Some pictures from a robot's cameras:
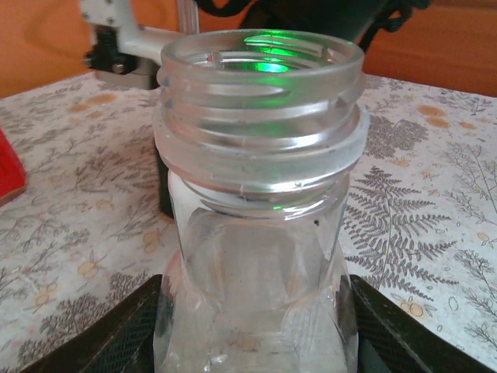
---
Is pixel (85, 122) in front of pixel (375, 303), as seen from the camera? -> No.
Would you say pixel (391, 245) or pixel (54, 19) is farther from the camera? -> pixel (54, 19)
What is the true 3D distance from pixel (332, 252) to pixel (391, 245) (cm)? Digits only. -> 4.9
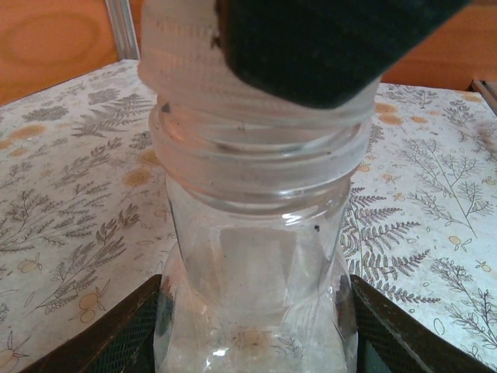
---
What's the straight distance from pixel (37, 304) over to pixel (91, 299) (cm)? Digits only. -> 3.3
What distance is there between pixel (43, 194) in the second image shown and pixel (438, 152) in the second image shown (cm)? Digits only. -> 41.3
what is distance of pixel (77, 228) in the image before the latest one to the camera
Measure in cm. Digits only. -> 23.7
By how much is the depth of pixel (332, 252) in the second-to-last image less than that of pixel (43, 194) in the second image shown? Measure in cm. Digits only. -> 6.0
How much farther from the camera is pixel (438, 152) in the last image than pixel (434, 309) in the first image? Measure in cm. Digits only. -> 14.8
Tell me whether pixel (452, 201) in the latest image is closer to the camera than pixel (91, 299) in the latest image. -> No.
